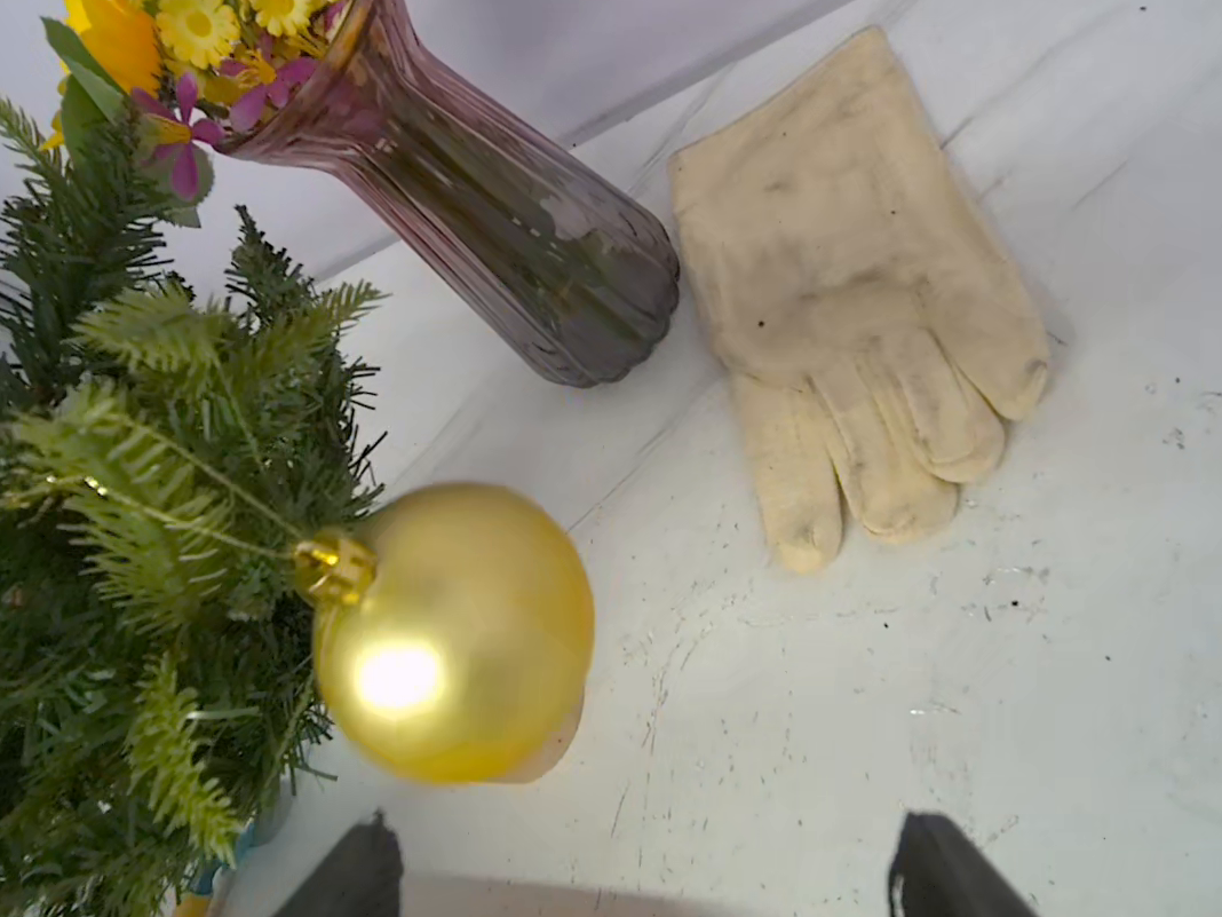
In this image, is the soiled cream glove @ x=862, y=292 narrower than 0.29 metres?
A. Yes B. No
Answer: A.
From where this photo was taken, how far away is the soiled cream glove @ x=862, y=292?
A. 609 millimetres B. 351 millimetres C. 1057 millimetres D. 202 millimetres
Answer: B.
